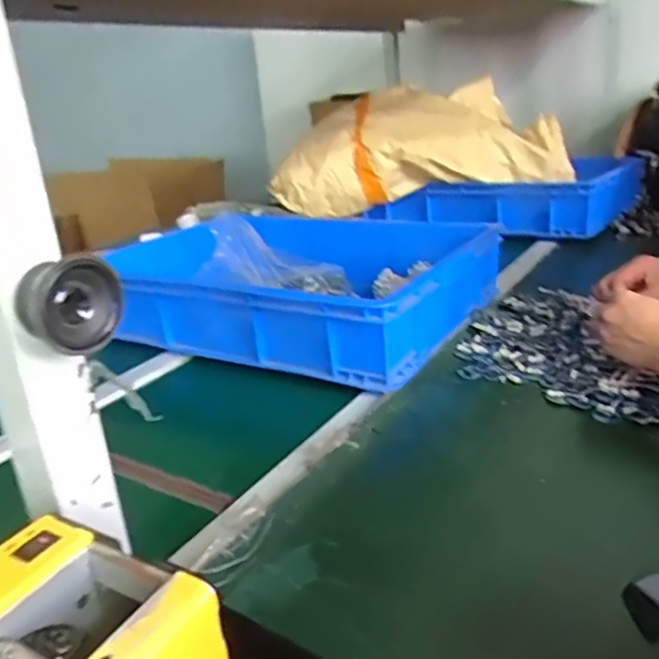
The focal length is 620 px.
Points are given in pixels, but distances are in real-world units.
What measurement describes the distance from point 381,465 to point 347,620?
19.6cm

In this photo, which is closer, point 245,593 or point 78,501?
point 78,501

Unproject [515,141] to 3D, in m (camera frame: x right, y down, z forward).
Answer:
(0.422, -0.426, 1.388)

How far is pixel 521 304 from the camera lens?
973 millimetres

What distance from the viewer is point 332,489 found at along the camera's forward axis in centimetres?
57.5

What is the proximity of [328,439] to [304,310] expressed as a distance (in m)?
0.176

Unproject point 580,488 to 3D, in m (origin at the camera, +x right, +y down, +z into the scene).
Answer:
(0.232, 0.147, 0.563)

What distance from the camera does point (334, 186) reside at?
1384 mm

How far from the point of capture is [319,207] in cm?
140.0

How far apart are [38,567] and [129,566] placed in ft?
0.147

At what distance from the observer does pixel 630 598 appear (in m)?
0.336

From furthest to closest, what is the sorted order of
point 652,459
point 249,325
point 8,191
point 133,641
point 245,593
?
point 249,325
point 652,459
point 245,593
point 8,191
point 133,641

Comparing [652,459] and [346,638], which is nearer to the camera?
[346,638]

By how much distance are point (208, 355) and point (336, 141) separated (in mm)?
676

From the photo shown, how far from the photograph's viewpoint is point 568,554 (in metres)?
0.507

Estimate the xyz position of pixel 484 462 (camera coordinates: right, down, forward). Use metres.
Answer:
(0.153, 0.131, 0.605)

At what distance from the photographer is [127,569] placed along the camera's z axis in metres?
0.317

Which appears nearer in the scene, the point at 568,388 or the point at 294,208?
the point at 568,388

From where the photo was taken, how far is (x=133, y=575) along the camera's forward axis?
31.7 centimetres

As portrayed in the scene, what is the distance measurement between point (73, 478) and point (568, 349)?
2.095 feet

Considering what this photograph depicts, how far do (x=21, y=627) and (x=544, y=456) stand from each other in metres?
0.473

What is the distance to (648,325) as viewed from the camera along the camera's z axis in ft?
2.107

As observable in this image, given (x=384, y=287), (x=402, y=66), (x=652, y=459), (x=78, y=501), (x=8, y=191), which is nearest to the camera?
(x=8, y=191)
